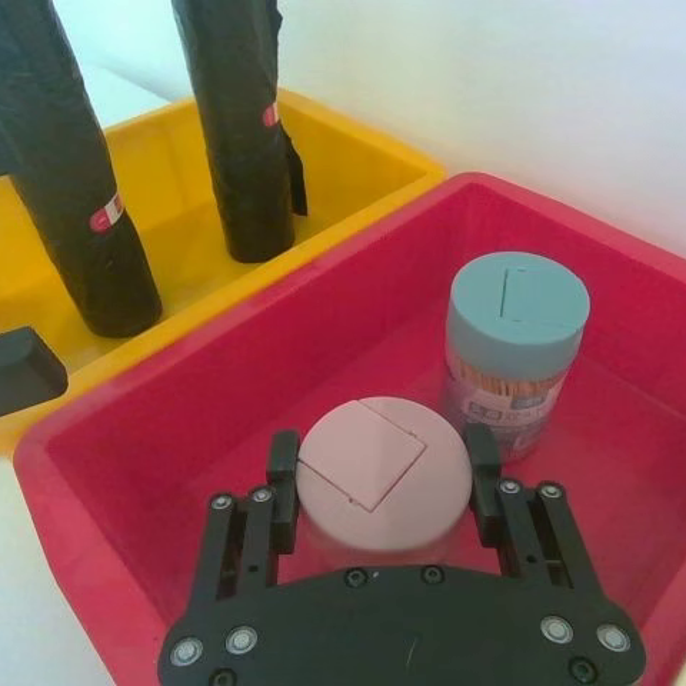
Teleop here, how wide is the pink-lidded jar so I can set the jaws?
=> Approx. 4.9 centimetres.
